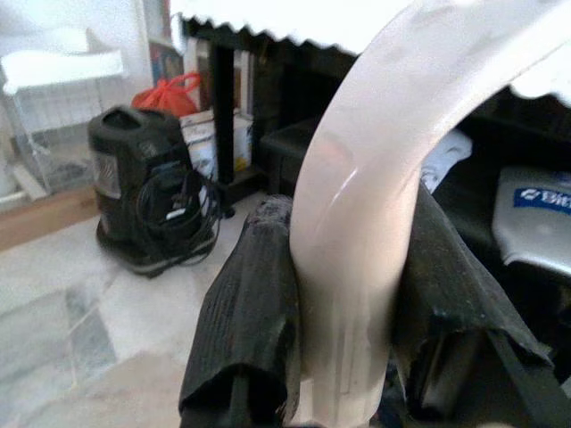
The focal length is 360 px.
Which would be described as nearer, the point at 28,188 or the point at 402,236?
the point at 402,236

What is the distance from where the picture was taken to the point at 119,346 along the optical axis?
0.833 meters

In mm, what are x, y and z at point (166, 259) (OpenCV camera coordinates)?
(-320, 136, 946)

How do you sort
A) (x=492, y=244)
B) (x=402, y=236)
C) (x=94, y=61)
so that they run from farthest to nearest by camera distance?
1. (x=94, y=61)
2. (x=492, y=244)
3. (x=402, y=236)

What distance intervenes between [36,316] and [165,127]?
22.13 inches

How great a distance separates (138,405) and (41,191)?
2.640 ft

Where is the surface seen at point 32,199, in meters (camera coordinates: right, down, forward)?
(-0.813, -0.025, 1.141)

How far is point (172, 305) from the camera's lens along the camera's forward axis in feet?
3.057

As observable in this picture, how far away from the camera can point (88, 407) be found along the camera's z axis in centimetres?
73.0

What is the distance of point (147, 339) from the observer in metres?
0.853

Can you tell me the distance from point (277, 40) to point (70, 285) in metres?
0.814

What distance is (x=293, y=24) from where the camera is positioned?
732 mm

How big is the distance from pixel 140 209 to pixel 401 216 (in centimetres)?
88.3

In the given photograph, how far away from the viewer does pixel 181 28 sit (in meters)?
0.902

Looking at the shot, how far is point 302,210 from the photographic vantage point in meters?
0.063

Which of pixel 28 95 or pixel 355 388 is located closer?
pixel 355 388

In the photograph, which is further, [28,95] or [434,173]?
[28,95]

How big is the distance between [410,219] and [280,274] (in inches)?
0.95

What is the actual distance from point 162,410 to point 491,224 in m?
0.725

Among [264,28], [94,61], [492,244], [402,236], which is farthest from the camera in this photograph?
[94,61]

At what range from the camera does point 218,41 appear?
877 millimetres

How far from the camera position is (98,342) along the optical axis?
2.746ft

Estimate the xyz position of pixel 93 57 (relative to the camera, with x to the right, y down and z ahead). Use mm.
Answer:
(-598, -459, 1103)
